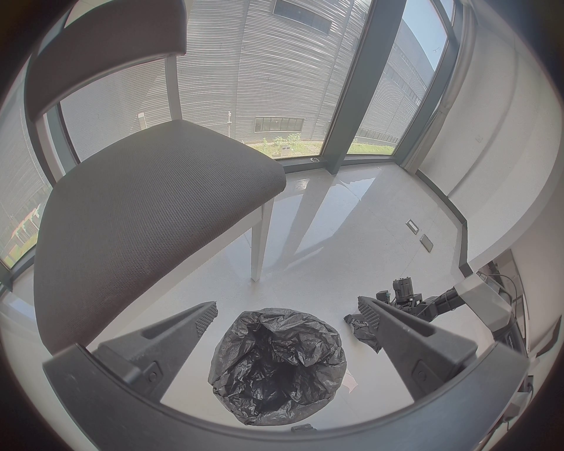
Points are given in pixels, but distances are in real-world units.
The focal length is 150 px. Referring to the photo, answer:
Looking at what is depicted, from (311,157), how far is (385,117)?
0.942 m

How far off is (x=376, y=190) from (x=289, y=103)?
0.920 m

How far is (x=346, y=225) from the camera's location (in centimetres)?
78.8

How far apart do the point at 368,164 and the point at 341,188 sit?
763 mm

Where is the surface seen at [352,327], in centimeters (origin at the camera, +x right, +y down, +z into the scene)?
(25.3, 36.2, 45.4)

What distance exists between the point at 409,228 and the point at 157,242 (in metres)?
1.310

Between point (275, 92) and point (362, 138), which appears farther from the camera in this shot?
point (362, 138)

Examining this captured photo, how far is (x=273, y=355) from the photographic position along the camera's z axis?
27.6 centimetres

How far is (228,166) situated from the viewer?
0.559 ft

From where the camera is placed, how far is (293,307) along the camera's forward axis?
1.632 ft

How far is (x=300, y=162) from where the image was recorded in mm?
970

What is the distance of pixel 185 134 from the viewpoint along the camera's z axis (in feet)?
0.717

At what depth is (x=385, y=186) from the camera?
120.1cm

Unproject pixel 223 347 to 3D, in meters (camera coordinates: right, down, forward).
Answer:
(-0.103, 0.214, 0.214)

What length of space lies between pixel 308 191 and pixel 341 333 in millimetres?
740

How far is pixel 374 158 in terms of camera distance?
4.673 ft

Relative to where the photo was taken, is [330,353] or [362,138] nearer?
[330,353]

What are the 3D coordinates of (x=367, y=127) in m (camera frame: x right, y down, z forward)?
(0.758, -0.875, 1.094)

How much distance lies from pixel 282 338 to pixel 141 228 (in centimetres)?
30.7

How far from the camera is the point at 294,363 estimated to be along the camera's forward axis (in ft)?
0.790

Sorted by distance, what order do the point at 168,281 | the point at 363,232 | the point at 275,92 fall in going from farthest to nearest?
the point at 363,232, the point at 275,92, the point at 168,281

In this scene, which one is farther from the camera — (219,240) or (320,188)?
(320,188)

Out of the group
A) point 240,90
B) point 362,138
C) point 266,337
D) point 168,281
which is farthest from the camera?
point 362,138
